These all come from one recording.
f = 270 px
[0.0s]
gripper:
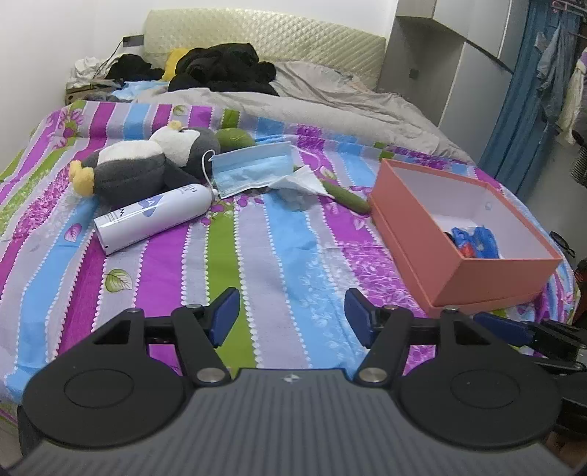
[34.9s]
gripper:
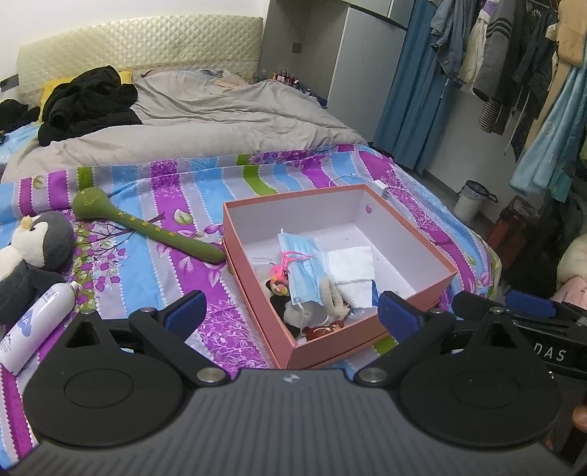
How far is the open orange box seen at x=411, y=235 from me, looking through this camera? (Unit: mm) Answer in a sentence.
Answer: The open orange box seen at x=411, y=235 sits 525 mm from the camera.
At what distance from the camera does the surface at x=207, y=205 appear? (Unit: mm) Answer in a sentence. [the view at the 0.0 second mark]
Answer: The estimated depth of the surface at x=207, y=205 from the camera is 474 mm.
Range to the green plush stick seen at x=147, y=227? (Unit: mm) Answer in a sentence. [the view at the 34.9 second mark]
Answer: Along the camera's viewing axis, the green plush stick seen at x=147, y=227 is 536 mm out.
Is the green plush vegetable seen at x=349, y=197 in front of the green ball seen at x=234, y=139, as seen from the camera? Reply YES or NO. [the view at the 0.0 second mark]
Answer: YES.
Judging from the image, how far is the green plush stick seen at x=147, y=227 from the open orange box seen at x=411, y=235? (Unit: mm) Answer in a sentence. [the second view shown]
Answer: A straight line from the green plush stick seen at x=147, y=227 to the open orange box seen at x=411, y=235 would be 557 mm long.
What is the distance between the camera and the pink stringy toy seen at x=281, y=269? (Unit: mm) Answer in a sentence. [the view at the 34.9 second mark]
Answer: The pink stringy toy seen at x=281, y=269 is at a depth of 428 mm.
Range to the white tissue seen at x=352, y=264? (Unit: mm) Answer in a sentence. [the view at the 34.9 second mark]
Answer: The white tissue seen at x=352, y=264 lies at roughly 484 mm from the camera.
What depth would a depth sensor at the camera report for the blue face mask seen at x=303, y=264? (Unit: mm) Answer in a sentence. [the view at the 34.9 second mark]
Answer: The camera sees the blue face mask seen at x=303, y=264 at a depth of 483 mm.
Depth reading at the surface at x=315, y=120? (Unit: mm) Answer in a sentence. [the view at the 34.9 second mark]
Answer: The distance from the camera to the surface at x=315, y=120 comes out to 1107 mm.
